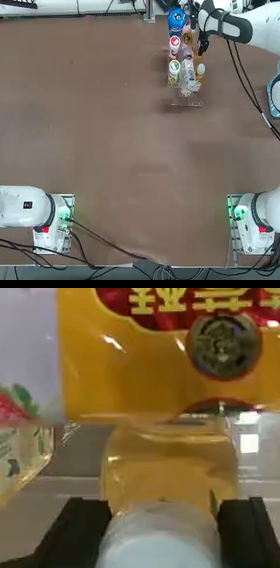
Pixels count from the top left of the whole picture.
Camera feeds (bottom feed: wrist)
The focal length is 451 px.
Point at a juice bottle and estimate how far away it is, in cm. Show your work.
Location: (166, 530)
Edges: (107, 528), (219, 537)
Size in the image = √((219 − 107)² + (537 − 528)²) = 112 px
Real size ≈ 3.0 cm
Distance = focal length × real size / size in the image = 451 × 3.0 / 112 = 12.1 cm
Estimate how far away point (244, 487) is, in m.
0.302
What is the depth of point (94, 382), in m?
0.111
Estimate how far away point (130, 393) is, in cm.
11.2
